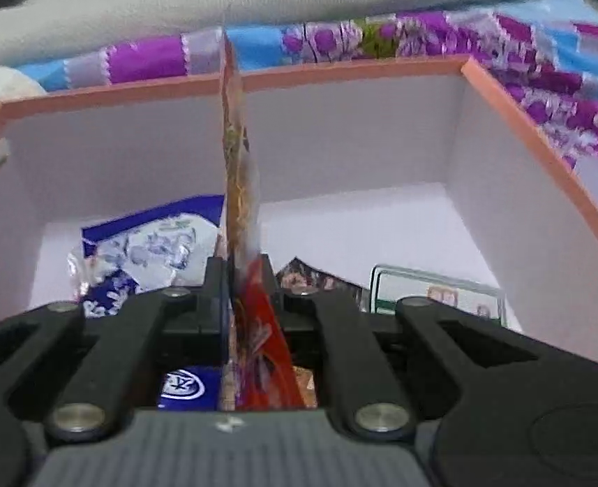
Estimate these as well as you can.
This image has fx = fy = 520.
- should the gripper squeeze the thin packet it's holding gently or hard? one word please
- gently
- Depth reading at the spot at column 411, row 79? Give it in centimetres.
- Maybe 34.4 cm.
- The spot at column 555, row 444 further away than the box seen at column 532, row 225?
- No
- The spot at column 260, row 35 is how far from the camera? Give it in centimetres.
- Maybe 47.9 cm.
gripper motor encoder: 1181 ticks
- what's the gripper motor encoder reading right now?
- the gripper motor encoder reads 1181 ticks.
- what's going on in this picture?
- a black and grey gripper is holding a thin, shiny packet upright over an open white box with pinkish edges and a few other packets inside, with colourful patterned fabric behind it.
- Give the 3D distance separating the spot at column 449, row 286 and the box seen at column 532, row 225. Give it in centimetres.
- Best guess: 7.3 cm.
